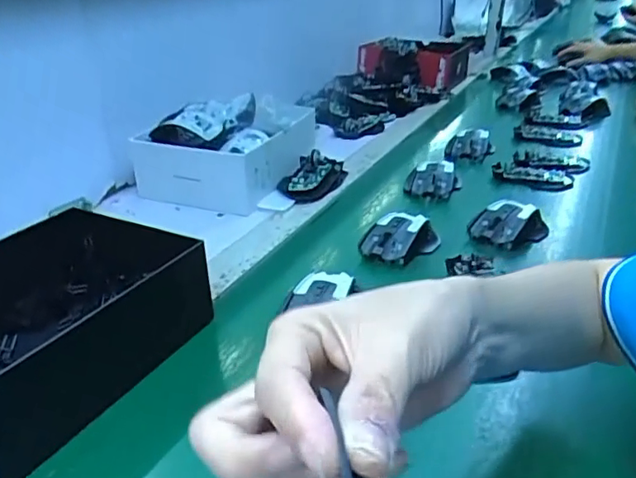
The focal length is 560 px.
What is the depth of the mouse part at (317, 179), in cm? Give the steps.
Endpoints: (333, 159), (295, 203)
Physical span ≈ 8.7 cm
Apparent span = √((333 - 295)² + (203 - 159)²) = 58 px
Depth = focal length · physical span / apparent span = 560 · 8.7 / 58 = 84.0 cm
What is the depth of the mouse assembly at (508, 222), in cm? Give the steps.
Endpoints: (471, 221), (548, 235)
Physical span ≈ 9.7 cm
Apparent span = √((548 - 471)² + (235 - 221)²) = 78 px
Depth = focal length · physical span / apparent span = 560 · 9.7 / 78 = 69.6 cm
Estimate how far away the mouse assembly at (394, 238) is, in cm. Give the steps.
Endpoints: (359, 243), (440, 242)
Physical span ≈ 9.6 cm
Apparent span = √((440 - 359)² + (243 - 242)²) = 81 px
Depth = focal length · physical span / apparent span = 560 · 9.6 / 81 = 66.4 cm
